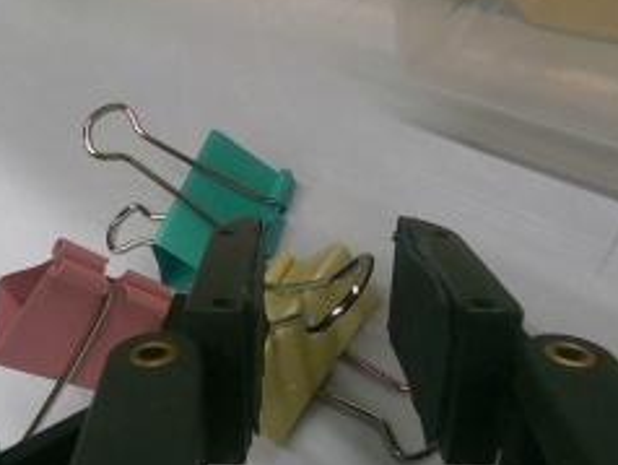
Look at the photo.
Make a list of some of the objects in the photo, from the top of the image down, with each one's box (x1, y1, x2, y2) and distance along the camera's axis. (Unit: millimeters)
teal binder clip: [83, 104, 293, 291], 152 mm
yellow plastic object: [260, 244, 379, 444], 119 mm
yellow binder clip: [260, 244, 436, 465], 121 mm

